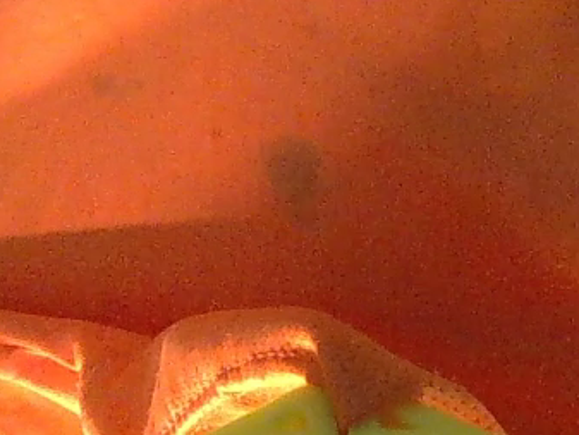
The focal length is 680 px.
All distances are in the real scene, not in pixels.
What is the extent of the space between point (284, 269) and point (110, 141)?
0.295 feet

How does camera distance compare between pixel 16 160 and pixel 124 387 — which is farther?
pixel 16 160

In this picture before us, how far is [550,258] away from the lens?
0.196 m

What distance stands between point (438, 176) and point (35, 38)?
0.181 metres

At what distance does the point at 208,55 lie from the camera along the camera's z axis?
24.5 centimetres

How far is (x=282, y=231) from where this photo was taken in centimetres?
24.0

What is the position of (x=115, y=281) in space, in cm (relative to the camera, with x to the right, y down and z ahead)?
(-7.0, 2.5, 27.9)

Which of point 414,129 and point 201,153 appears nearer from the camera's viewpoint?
point 414,129

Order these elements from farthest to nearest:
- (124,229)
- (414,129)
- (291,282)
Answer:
1. (124,229)
2. (291,282)
3. (414,129)

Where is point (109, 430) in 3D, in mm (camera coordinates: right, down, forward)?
(-64, 75, 248)

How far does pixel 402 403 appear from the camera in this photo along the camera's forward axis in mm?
86

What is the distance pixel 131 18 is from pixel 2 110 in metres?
0.081

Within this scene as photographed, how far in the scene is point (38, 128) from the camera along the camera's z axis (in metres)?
0.289

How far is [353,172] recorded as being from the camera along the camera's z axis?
0.224 meters

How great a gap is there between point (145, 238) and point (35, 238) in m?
0.061

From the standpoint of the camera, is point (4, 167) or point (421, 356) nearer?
point (421, 356)

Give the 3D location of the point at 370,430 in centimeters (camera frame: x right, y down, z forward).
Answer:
(0.9, 2.4, 7.8)

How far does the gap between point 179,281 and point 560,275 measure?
14.0 cm

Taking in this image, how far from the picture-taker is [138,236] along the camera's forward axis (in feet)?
0.891

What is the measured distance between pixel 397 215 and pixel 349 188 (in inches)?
0.75

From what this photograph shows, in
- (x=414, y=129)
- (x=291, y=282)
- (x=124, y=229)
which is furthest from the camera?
(x=124, y=229)

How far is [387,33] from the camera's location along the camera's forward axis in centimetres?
21.2

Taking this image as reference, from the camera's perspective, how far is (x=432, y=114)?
0.682 ft
